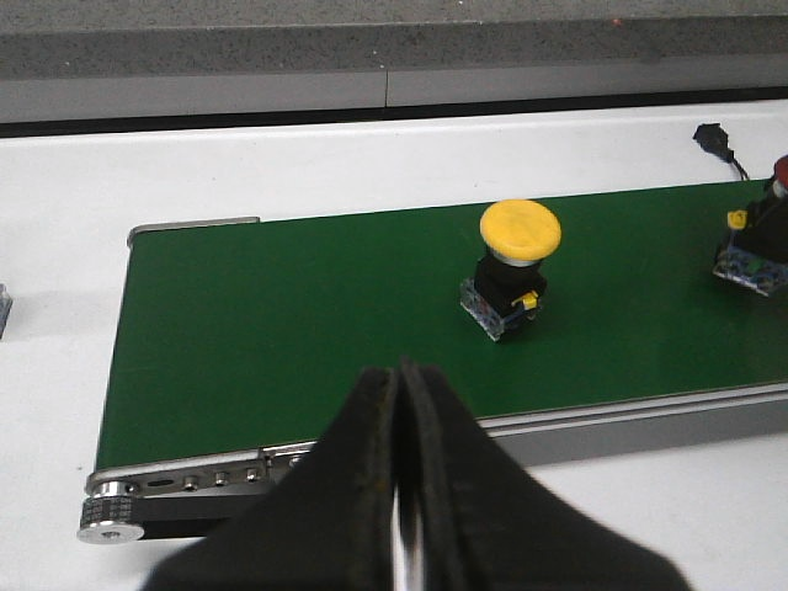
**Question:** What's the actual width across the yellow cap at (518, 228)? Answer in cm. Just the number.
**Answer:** 3.6

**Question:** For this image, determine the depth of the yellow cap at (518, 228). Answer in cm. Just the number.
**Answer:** 27.9

